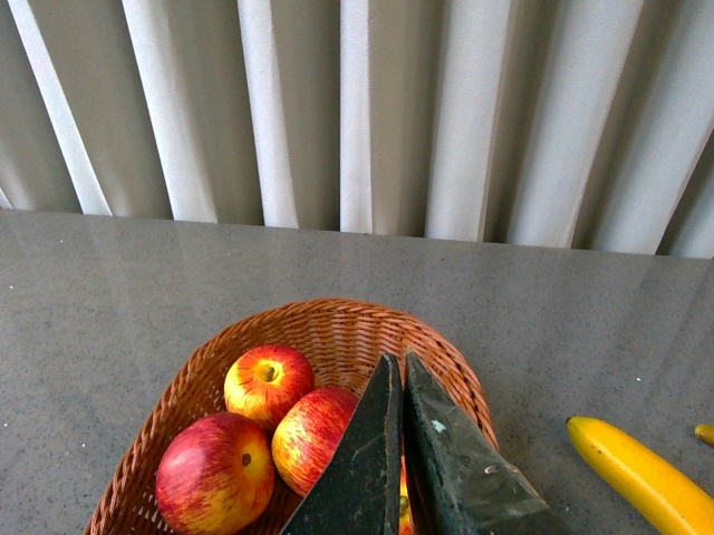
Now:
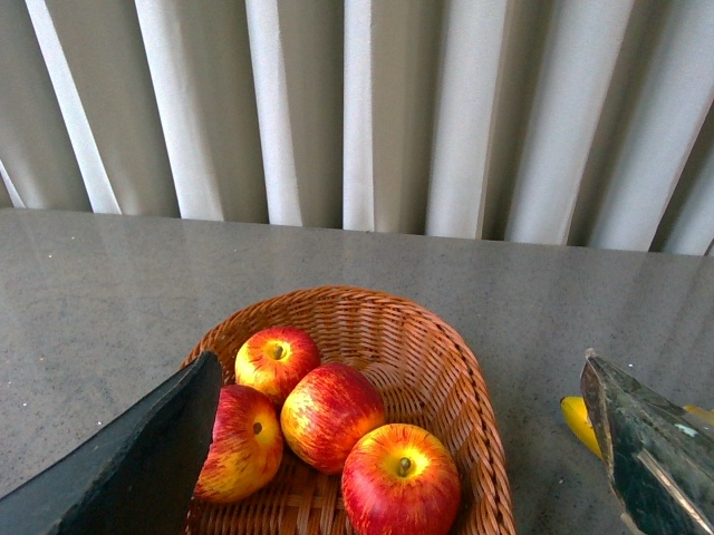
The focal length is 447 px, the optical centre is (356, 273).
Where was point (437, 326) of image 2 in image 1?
[438, 342]
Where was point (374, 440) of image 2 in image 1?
hidden
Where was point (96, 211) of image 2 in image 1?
[86, 212]
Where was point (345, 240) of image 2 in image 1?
[342, 243]
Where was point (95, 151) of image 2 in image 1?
[83, 151]
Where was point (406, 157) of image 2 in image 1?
[405, 158]
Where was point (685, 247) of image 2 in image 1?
[693, 250]
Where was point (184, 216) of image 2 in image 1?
[177, 218]
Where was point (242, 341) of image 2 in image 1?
[233, 359]
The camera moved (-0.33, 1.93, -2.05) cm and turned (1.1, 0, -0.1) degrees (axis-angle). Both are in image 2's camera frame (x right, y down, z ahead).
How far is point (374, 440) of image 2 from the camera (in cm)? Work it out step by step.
Same point in image 1: hidden, so can't triangulate
Depth ≈ 27.3 cm
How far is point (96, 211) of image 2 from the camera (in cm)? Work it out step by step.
Same point in image 1: (86, 212)
Lens distortion: small
With the camera's turn undone = (86, 212) rotated by (-1.1, 0, 0.1) degrees = (87, 220)
Disparity in x = 87 - 96 = -9 px, too small to triangulate
Depth ≈ 75.7 cm
